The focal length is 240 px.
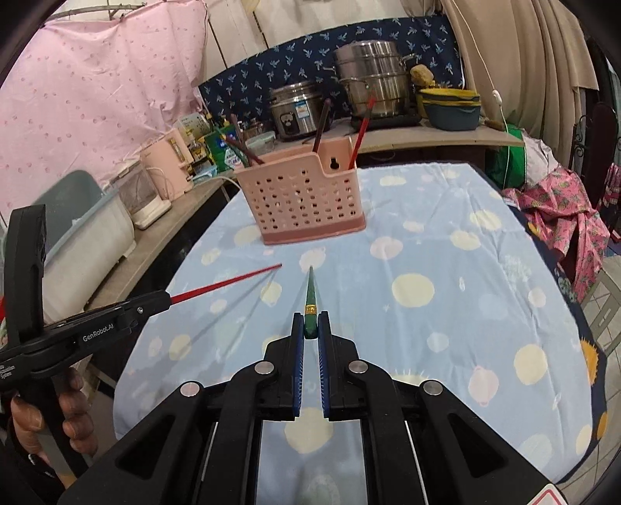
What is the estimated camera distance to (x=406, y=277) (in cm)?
29.0

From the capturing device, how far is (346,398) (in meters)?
0.063

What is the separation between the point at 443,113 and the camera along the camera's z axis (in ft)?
2.008

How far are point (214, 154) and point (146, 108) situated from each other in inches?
19.99

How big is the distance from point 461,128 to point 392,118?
0.265 metres

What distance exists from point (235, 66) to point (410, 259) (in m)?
1.366

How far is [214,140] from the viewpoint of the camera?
2.502ft

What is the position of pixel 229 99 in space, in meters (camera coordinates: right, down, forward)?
(-0.480, -0.941, 1.113)

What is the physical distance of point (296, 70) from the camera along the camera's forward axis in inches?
37.40

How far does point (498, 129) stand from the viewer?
0.604m

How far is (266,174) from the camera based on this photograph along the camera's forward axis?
1.106 ft

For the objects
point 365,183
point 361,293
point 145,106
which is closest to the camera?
point 361,293

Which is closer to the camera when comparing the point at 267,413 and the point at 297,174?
the point at 267,413

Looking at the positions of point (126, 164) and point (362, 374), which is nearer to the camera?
point (362, 374)

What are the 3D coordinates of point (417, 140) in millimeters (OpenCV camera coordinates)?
(325, -372, 625)

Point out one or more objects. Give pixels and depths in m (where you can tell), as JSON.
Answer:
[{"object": "green chopstick", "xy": [311, 289]}, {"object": "holder", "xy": [303, 198], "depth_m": 0.360}]

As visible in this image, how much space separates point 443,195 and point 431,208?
0.060m

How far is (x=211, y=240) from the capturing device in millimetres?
499
